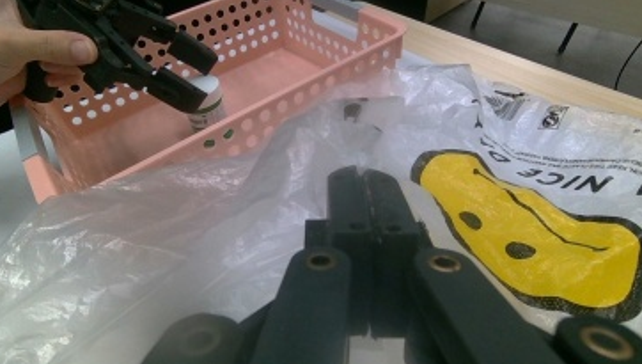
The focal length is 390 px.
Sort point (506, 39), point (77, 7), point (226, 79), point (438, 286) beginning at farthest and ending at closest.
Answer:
point (506, 39), point (226, 79), point (77, 7), point (438, 286)

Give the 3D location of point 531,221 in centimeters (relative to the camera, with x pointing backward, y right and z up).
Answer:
(-24.0, 13.2, -2.4)

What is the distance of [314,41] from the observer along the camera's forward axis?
1.412 feet

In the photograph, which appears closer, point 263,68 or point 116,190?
point 116,190

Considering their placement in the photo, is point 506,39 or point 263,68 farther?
point 506,39

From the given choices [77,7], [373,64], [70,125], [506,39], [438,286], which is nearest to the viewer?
[438,286]

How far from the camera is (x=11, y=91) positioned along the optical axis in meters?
0.296

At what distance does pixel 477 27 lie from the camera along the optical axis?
1833 millimetres

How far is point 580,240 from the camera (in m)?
0.224

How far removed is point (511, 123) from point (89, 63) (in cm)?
30.1

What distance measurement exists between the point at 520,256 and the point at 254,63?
0.368 metres

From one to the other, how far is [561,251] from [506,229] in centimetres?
3.1

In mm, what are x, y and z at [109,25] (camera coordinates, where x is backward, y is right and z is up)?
(-278, -154, 113)

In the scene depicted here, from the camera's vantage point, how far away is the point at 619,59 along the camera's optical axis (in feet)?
4.922

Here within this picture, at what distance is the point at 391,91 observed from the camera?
30.9 cm

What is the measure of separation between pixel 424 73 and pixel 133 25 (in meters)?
0.239

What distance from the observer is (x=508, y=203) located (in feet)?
0.823

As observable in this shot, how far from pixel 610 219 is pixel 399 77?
0.568 ft

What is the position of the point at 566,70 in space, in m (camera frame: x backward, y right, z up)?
(-1.511, 0.978, 0.445)

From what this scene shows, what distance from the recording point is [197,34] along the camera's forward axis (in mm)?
430

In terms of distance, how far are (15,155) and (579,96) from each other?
577 millimetres

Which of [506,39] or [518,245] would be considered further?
[506,39]

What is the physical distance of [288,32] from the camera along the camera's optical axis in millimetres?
467
